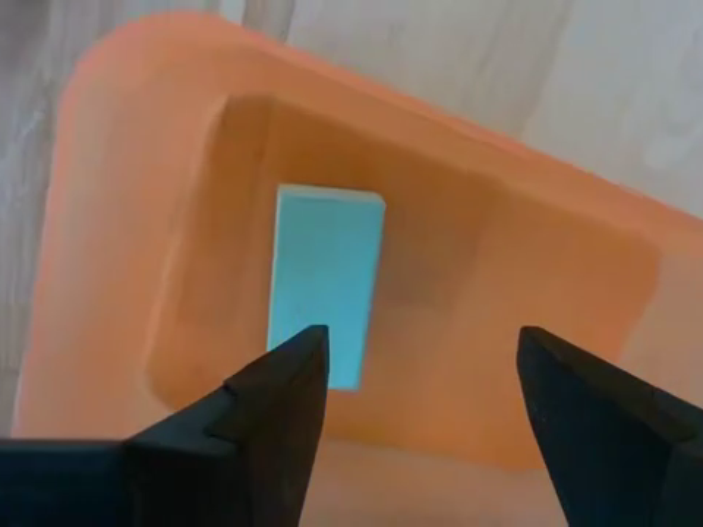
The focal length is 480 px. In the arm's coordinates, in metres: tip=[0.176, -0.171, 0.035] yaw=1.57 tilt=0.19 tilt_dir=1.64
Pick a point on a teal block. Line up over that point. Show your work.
Teal block: at (330, 286)
Spot straight below the gripper: (388, 273)
Offset right in the image ≈ -0.021 m
Offset up in the image ≈ 0.004 m
Image right, in the arm's axes = (cos(yaw), sin(yaw)) = (cos(1.57), sin(1.57)) = (0.001, 1.000)
Image up, in the arm's axes = (-sin(yaw), cos(yaw)) = (-1.000, 0.001)
Move = offset right · image right + offset up · image up = -0.021 · (0.001, 1.000) + 0.004 · (-1.000, 0.001) = (-0.004, -0.021) m
New position = tip + move = (0.176, -0.171) + (-0.004, -0.021) = (0.172, -0.192) m
Length of the move = √((-0.004)² + (-0.021)²) = 0.021 m
Lined up before the move (within 0.02 m)? 0.021 ≥ 0.02, so no
